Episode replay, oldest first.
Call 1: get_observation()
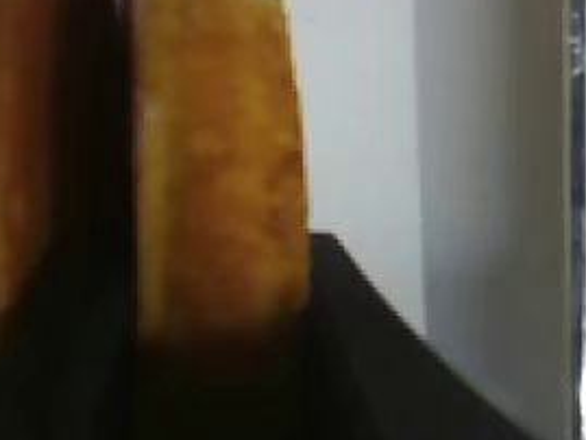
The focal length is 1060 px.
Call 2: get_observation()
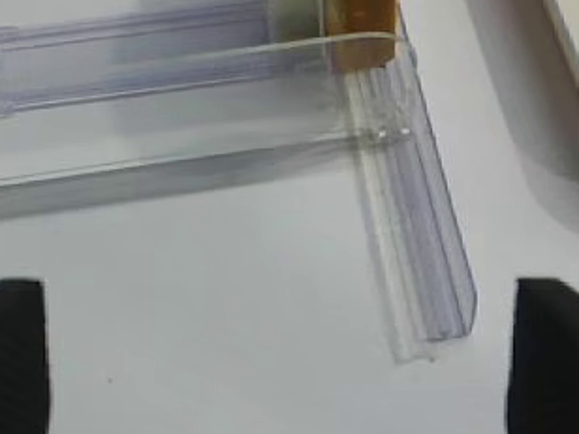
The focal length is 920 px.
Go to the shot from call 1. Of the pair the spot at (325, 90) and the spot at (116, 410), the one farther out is the spot at (325, 90).
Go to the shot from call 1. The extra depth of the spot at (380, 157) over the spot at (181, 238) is 11 centimeters.
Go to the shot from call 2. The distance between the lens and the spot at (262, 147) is 33 centimeters.
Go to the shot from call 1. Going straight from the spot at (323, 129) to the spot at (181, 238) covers 11 centimeters.
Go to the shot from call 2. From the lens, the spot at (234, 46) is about 35 centimeters away.
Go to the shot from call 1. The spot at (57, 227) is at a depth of 11 centimeters.
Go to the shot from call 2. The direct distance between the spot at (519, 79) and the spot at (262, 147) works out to 10 centimeters.
